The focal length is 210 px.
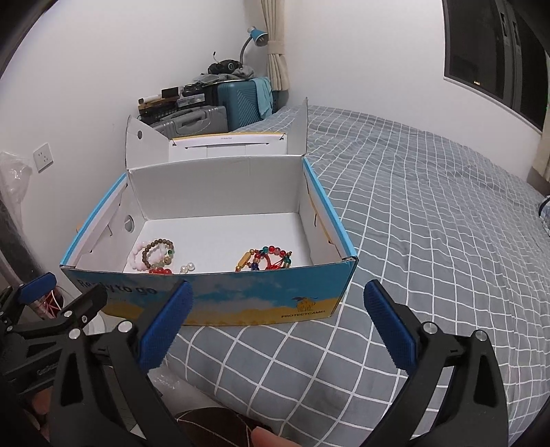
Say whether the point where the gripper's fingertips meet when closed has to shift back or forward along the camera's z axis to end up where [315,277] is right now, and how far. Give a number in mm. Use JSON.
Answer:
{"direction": "forward", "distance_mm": 55}

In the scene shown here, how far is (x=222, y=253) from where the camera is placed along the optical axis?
33.2 cm

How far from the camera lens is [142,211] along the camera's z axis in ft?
1.215

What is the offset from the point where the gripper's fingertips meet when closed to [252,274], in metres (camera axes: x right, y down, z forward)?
(-0.024, 0.005, 0.040)

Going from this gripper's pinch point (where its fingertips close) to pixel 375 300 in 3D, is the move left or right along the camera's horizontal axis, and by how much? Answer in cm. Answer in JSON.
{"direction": "right", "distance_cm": 4.6}

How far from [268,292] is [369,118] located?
1.163 meters

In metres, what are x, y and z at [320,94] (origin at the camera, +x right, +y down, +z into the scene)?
(0.245, -0.797, 1.118)

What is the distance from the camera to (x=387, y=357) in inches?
7.70

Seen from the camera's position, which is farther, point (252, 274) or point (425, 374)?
point (252, 274)

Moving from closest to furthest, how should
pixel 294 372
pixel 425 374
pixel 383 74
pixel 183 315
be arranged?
1. pixel 425 374
2. pixel 183 315
3. pixel 294 372
4. pixel 383 74

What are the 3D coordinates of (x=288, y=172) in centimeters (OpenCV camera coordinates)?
(1.3, -9.0, 36.4)

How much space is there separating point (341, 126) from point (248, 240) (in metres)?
0.867

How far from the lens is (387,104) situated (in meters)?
0.952

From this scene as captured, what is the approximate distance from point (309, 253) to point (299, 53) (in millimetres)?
1290

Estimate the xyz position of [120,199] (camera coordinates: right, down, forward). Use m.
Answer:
(-0.281, -0.043, 0.291)

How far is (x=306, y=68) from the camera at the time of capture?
3.438 ft

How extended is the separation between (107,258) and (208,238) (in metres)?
0.185

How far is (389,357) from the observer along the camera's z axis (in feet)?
0.642

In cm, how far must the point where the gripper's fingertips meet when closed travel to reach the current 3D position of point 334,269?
6.9

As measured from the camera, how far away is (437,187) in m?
0.569

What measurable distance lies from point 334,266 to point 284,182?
230mm

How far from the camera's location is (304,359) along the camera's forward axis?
0.658ft

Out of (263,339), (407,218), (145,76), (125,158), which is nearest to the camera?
(263,339)

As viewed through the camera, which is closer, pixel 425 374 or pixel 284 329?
pixel 425 374

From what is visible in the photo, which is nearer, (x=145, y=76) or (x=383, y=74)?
(x=145, y=76)

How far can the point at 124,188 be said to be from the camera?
30.7 cm

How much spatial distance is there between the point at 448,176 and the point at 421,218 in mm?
470
